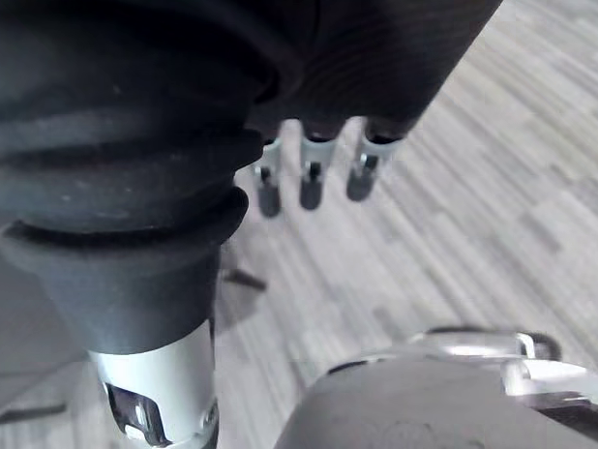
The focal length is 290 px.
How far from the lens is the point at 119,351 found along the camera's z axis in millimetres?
72

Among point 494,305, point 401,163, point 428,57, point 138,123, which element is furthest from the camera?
point 401,163

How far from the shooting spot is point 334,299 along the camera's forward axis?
0.67m

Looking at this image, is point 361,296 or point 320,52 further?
point 361,296

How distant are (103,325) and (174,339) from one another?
17 mm

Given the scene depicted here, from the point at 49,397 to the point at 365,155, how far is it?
1.19m

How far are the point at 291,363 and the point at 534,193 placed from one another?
2.101ft

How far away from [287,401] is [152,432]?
623mm

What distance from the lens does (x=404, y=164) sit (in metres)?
0.75

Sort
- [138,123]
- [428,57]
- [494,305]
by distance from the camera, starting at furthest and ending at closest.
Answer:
[494,305] > [428,57] > [138,123]

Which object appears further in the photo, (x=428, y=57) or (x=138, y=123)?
(x=428, y=57)

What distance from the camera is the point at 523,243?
604mm

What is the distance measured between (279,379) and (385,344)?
0.25 m

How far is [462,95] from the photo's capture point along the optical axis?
778 mm

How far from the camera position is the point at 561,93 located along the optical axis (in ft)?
2.30

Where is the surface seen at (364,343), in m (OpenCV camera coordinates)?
(0.139, 0.253, 0.620)

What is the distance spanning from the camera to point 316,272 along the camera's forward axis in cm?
70.9

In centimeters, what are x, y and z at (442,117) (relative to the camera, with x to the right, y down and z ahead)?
(36.7, -27.3, 76.9)

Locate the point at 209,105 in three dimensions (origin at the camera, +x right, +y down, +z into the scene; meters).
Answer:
(-0.017, -0.022, 0.055)

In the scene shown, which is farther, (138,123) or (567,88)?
(567,88)

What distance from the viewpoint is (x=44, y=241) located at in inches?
2.16

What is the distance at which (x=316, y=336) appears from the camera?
0.65 metres
